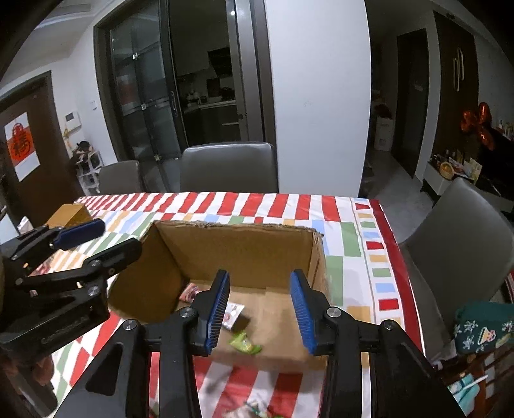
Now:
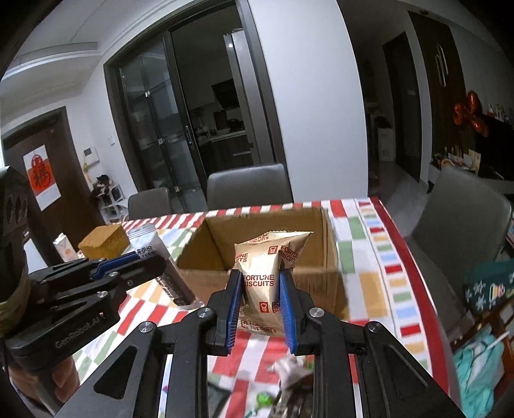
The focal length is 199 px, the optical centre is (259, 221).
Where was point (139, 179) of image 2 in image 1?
[119, 146]
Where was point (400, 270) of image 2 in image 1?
[396, 306]
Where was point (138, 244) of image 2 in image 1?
moved
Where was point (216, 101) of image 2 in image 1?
[211, 68]
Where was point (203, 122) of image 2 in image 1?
[194, 88]
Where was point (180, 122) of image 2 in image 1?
[165, 88]
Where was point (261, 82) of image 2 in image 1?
[260, 52]
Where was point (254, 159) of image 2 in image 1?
[242, 131]
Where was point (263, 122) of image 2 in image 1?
[256, 94]
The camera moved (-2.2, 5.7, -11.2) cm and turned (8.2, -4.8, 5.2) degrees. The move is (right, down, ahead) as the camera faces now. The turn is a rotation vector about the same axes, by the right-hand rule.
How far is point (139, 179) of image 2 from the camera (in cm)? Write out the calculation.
Match in image 1: (119, 146)
Lens distortion: too large to triangulate
Estimated depth: about 180.9 cm
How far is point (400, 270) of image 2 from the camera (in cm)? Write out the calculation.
Match in image 1: (396, 306)
Lens distortion: too large to triangulate
Estimated depth: about 33.4 cm
